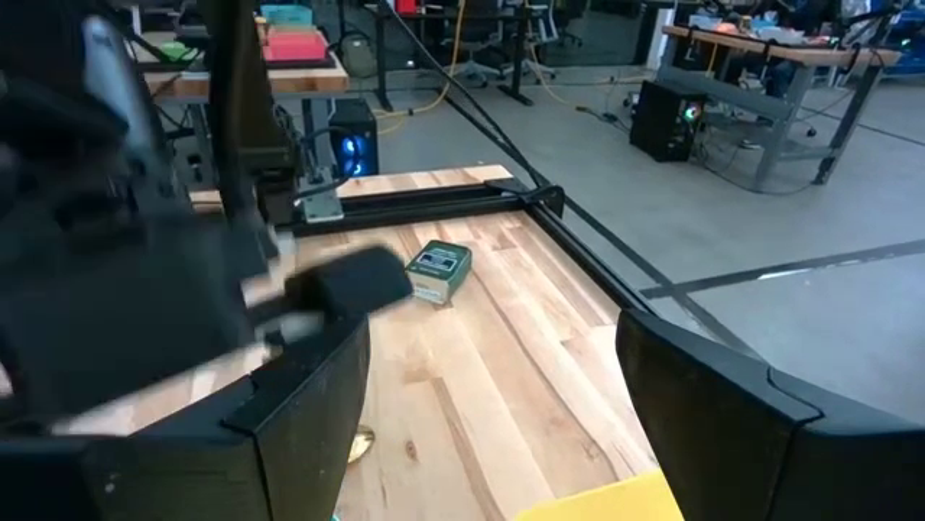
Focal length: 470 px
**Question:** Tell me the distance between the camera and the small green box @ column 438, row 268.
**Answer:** About 54.3 cm from the camera.

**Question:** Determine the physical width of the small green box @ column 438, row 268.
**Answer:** That'd be about 6.2 cm.

